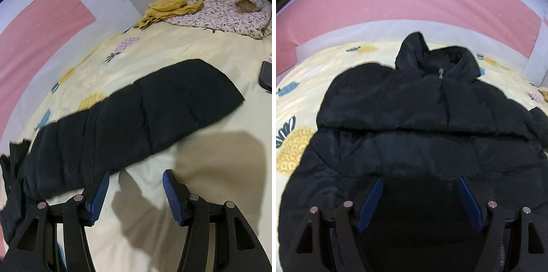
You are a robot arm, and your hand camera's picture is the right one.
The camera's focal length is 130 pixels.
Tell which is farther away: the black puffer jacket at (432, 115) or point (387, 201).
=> The black puffer jacket at (432, 115).
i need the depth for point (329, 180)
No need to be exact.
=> Approx. 11 cm.
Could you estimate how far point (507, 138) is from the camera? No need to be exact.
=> Approx. 18 cm.
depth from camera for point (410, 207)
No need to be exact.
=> Approx. 10 cm.
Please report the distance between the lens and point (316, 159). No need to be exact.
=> Approx. 12 cm.
